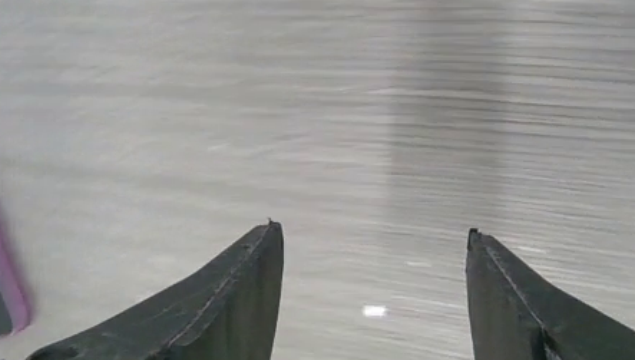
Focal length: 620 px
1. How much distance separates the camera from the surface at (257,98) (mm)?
261 mm
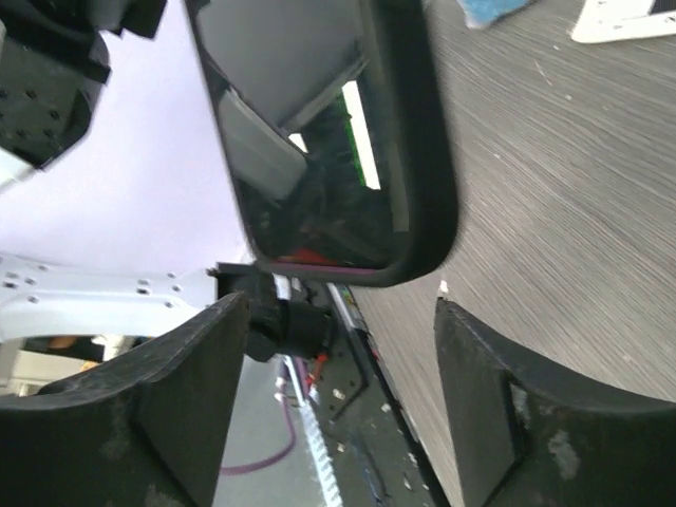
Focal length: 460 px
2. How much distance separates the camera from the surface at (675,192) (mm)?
279 mm
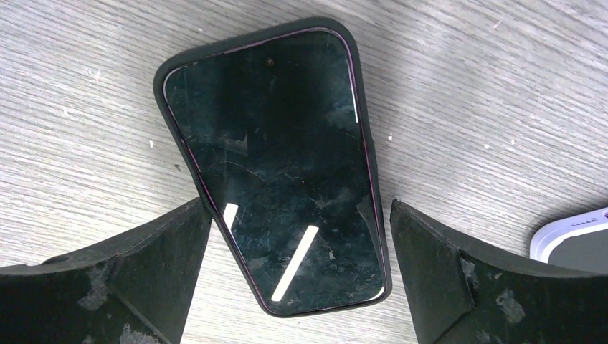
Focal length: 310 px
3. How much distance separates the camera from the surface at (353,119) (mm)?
119 mm
